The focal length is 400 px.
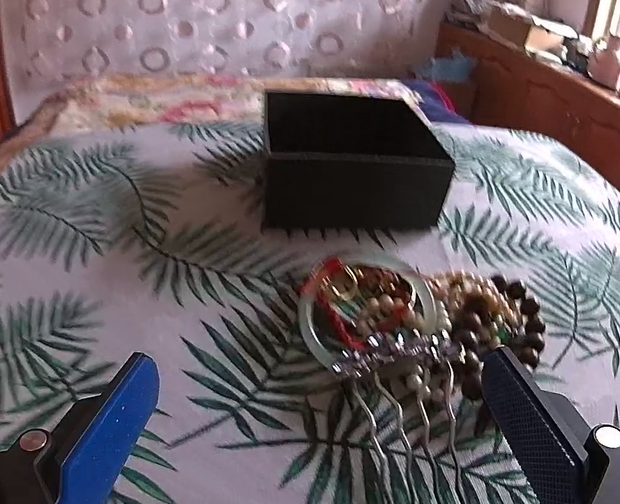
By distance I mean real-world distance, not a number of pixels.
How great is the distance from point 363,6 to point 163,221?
207.1cm

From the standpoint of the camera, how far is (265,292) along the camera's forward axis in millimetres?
229

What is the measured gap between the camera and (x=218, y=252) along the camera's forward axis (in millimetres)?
252

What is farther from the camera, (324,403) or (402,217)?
(402,217)

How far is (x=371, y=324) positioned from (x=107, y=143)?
1.024 feet

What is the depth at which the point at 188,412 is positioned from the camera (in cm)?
16.8

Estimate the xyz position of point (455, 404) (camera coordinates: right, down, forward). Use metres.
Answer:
(0.072, 0.076, 0.182)

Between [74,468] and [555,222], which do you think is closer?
[74,468]

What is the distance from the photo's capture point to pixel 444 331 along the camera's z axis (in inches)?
7.72

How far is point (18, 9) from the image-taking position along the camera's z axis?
4.524ft

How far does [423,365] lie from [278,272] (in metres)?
0.102

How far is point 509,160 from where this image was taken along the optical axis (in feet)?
1.324

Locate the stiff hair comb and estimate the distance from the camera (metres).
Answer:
(397, 385), 0.189 metres

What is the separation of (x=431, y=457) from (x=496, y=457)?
0.108 feet

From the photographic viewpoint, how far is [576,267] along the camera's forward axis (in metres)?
0.270

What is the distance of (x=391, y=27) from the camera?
194.4 centimetres

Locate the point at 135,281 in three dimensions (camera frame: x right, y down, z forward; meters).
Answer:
(-0.105, 0.018, 0.225)
